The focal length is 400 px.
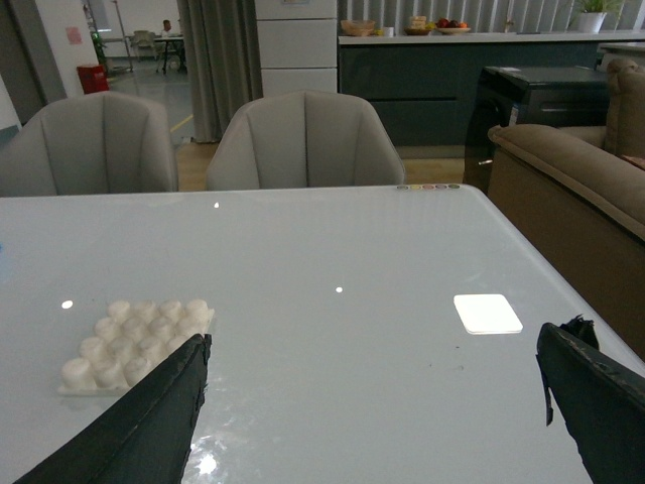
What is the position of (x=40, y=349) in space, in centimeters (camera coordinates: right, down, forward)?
(-33.7, 12.2, 47.4)

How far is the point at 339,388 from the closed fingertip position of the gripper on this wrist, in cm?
34.1

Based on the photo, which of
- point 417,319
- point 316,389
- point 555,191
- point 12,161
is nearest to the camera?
point 316,389

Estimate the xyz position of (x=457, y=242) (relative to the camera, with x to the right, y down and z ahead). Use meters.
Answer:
(0.225, -0.007, 0.676)

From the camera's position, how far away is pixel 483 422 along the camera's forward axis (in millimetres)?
379

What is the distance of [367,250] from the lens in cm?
65.9

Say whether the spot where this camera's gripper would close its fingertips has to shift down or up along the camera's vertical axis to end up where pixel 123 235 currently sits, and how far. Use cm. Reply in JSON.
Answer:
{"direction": "up", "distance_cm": 4.3}

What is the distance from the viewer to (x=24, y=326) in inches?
20.14

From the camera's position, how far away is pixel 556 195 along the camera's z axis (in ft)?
4.172

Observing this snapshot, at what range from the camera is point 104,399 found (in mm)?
408

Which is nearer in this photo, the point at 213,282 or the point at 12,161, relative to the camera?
the point at 213,282

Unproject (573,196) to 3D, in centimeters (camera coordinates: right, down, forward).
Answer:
(74.6, -15.1, 118.6)

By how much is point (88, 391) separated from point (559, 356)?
1.468ft

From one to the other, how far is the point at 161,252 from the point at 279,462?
43.2 centimetres

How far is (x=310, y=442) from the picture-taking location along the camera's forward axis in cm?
36.6

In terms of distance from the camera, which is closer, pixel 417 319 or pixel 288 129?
pixel 417 319

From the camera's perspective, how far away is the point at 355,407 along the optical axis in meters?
0.398

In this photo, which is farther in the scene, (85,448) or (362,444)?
(362,444)

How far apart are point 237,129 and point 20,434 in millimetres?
749

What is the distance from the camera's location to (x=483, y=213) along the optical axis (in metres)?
0.767

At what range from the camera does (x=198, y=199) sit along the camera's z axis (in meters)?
0.854

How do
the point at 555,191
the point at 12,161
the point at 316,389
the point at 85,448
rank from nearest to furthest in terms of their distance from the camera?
the point at 85,448 → the point at 316,389 → the point at 12,161 → the point at 555,191

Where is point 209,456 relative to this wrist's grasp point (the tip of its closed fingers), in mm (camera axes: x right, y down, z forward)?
(-110, 164, 255)

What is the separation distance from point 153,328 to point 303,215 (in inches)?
15.45

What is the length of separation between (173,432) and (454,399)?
378 mm

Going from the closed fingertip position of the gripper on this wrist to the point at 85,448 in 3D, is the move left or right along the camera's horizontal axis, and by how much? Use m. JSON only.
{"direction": "left", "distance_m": 0.046}

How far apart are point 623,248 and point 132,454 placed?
122.6cm
